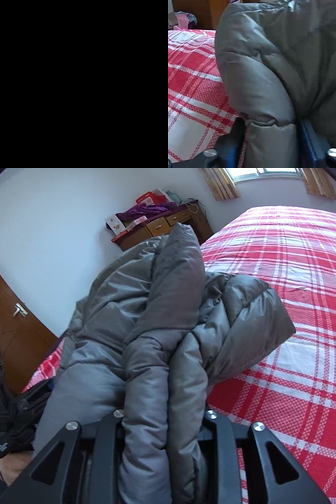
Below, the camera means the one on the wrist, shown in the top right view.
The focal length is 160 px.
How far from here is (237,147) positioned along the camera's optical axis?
8.1 centimetres

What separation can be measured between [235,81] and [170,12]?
1828mm

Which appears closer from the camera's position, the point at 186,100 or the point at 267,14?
the point at 267,14

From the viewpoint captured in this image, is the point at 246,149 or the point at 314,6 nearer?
the point at 246,149

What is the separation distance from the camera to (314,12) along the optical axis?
0.116 m

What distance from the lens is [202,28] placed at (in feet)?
5.029

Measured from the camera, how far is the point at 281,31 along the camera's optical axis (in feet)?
0.394

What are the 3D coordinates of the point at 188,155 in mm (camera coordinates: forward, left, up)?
(131, 59, -64)

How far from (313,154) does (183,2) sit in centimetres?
175.7

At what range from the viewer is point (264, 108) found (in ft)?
0.295

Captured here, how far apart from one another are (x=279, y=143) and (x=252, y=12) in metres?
0.110

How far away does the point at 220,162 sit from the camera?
7.0cm

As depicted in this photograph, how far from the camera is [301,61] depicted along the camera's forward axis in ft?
0.358

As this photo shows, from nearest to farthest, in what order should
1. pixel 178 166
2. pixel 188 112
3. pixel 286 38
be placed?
pixel 178 166 < pixel 286 38 < pixel 188 112

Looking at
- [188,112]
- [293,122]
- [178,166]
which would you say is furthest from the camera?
[188,112]

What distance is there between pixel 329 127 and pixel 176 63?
0.231 metres

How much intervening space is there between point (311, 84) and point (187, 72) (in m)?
0.175

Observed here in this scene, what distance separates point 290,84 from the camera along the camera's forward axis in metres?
0.106

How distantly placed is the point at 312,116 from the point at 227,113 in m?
0.090

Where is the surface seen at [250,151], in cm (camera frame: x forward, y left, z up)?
(8.0, 0.1, -3.5)

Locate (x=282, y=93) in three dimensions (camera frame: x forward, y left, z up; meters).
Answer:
(0.100, -0.019, -0.006)

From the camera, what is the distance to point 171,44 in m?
0.287

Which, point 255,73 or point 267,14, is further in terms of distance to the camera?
point 267,14
